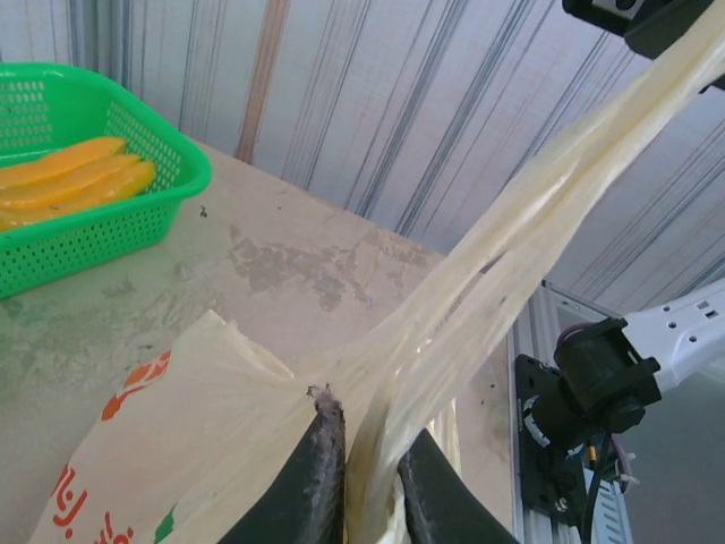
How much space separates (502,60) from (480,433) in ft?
1.533

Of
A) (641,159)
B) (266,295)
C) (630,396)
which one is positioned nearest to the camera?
(630,396)

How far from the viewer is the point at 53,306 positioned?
0.395 meters

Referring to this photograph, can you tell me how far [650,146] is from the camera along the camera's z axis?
1.952ft

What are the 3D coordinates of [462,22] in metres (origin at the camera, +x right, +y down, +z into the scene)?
(0.135, -0.319, 0.566)

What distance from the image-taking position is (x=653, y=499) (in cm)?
48.1

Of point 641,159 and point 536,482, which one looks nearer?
point 536,482

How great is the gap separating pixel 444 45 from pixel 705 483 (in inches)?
24.96

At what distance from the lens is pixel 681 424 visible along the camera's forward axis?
0.590 meters

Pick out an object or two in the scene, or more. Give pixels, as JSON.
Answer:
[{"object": "stretched handle strip", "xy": [532, 215]}]

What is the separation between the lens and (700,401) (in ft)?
2.116

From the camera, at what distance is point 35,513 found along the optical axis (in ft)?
0.938

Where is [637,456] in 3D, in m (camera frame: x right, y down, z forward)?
(0.332, 0.222, 0.519)

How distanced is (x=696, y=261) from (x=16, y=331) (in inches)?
33.77

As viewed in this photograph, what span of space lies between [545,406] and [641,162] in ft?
1.247

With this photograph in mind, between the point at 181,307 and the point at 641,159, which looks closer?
the point at 181,307

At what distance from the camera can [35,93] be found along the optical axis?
498mm

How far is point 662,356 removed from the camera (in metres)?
0.377
